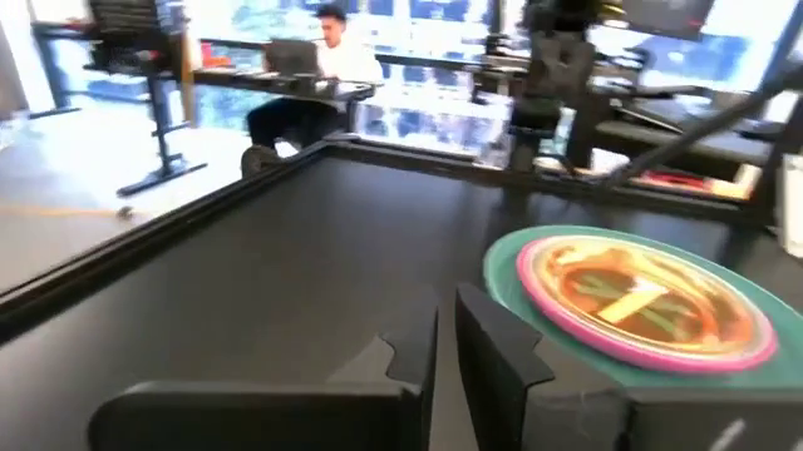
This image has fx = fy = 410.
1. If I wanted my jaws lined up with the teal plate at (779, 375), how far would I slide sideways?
right by 24.3 centimetres
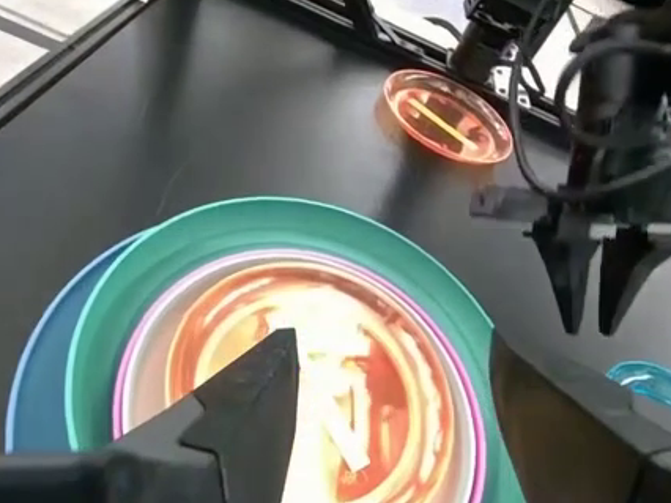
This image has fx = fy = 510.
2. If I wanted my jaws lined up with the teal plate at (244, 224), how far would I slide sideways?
left by 7.4 centimetres
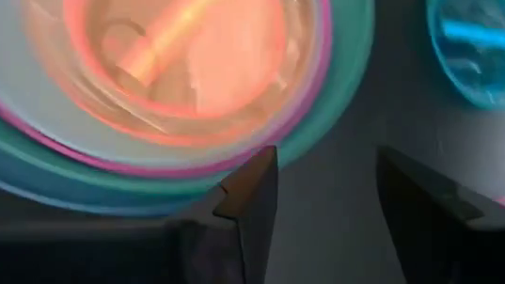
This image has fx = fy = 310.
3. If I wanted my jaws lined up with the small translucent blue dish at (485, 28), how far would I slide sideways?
right by 18.8 centimetres
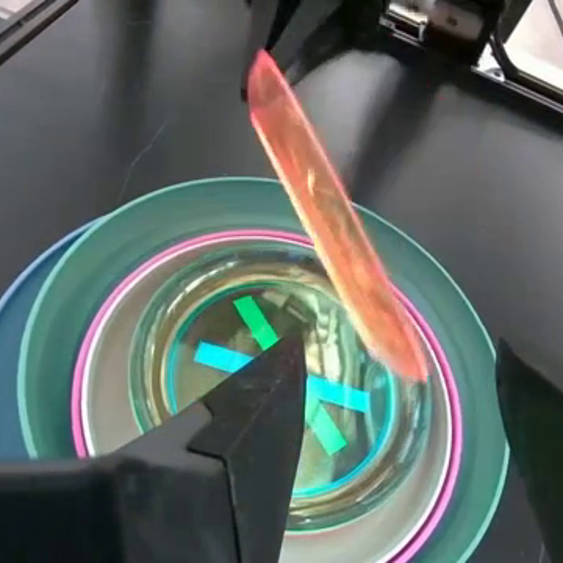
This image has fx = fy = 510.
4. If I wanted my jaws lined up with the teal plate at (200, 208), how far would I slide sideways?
left by 10.1 centimetres
